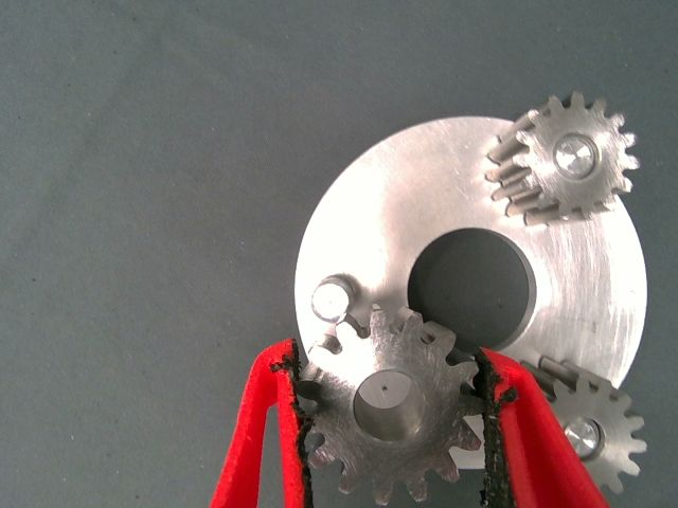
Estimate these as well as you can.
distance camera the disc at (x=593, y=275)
Around 158 mm.
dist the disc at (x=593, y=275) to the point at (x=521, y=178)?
Around 56 mm.
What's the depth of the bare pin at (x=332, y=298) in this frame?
Around 132 mm.
